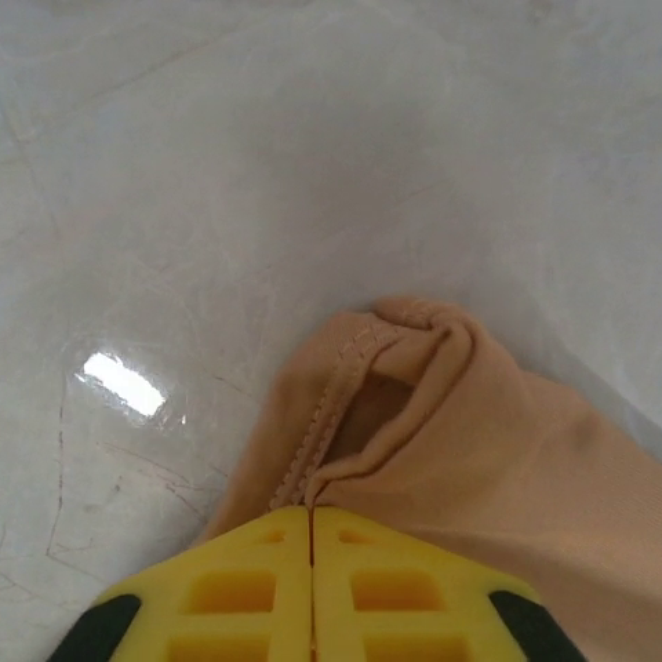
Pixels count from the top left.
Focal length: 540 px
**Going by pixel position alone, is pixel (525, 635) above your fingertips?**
No

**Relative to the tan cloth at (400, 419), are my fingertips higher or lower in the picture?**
Lower

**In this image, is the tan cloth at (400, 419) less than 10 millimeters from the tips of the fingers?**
No

